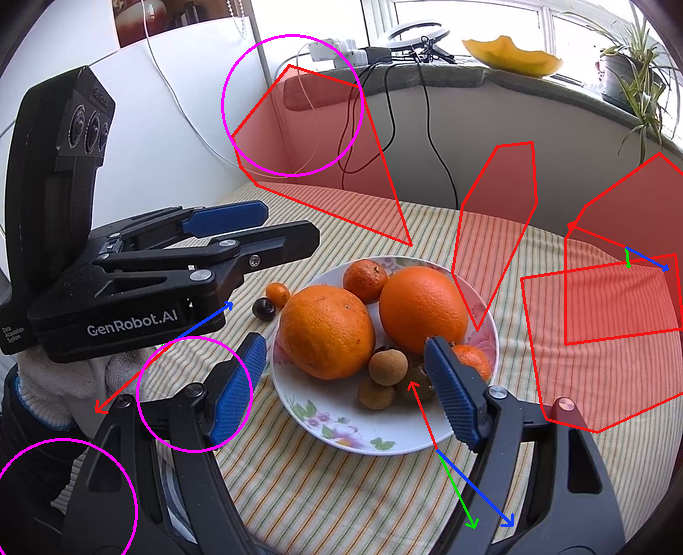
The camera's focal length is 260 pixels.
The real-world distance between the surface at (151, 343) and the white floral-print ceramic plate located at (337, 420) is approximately 134 mm.
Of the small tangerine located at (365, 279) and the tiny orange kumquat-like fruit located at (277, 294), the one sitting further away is the tiny orange kumquat-like fruit.
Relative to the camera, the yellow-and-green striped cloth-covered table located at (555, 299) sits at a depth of 207 mm.
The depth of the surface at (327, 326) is 162 mm.
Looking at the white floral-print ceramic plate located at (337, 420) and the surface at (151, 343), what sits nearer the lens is the surface at (151, 343).
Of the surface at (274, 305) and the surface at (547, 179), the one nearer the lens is the surface at (274, 305).
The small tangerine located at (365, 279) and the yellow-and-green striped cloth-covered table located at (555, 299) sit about 204 mm from each other.
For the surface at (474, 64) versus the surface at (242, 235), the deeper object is the surface at (474, 64).
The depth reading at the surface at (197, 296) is 69 mm.
